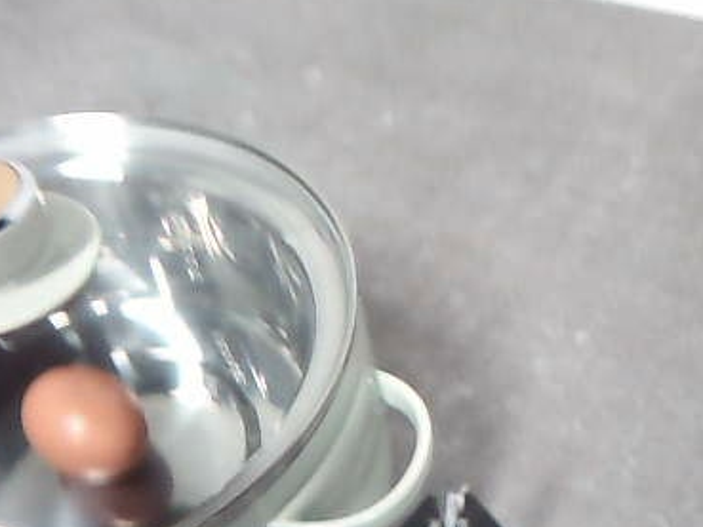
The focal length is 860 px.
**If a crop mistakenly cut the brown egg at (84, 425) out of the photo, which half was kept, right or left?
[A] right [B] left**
A

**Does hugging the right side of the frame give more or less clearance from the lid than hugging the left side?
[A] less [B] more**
B

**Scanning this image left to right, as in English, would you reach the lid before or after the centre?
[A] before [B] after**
A

